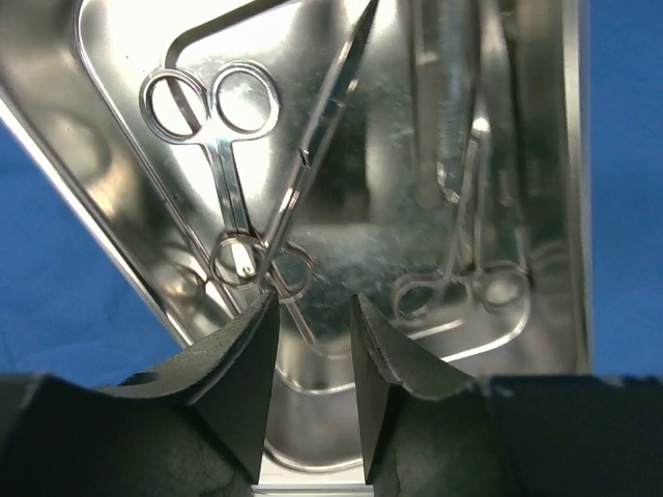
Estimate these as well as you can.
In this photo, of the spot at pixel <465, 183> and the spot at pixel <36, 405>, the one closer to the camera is the spot at pixel <36, 405>.
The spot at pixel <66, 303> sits 20.0 cm from the camera.
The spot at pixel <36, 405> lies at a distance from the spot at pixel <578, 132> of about 14.6 cm.
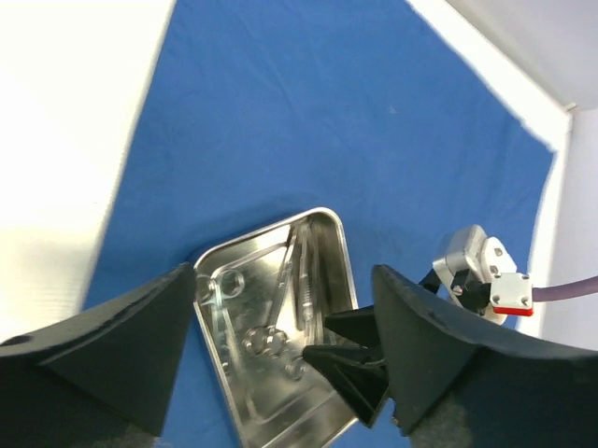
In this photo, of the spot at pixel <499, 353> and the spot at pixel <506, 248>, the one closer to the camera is the spot at pixel <499, 353>.
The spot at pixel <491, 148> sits 59.9 cm from the camera.
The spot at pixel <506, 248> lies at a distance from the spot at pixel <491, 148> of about 18.6 cm.
